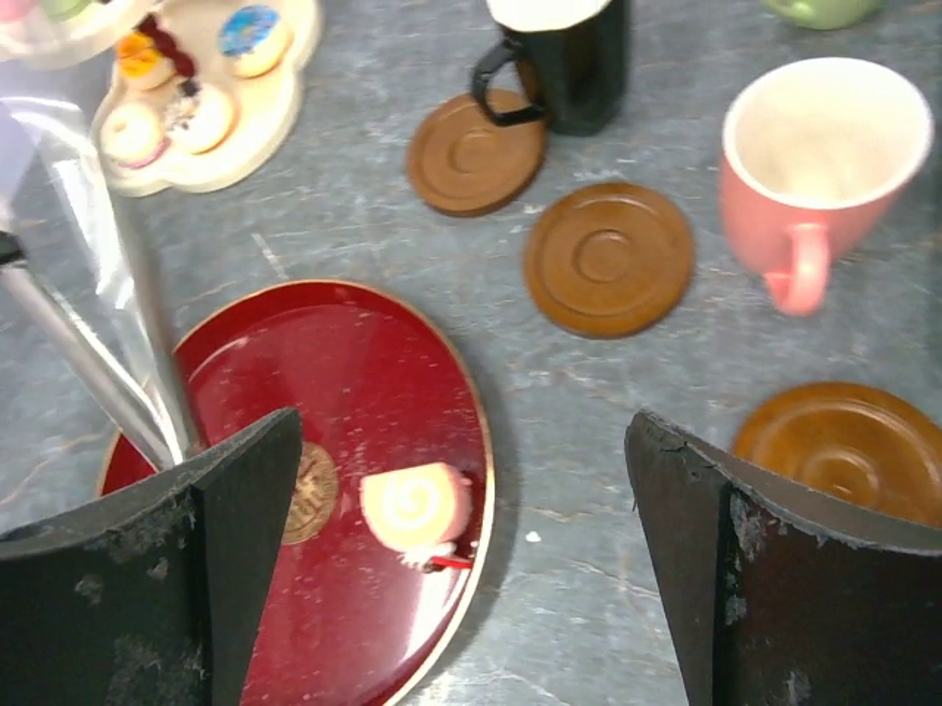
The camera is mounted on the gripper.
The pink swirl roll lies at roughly 13.0 inches from the camera.
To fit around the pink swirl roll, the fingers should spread 2.4 inches.
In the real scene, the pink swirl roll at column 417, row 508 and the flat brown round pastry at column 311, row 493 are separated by 3.9 inches, point to point.
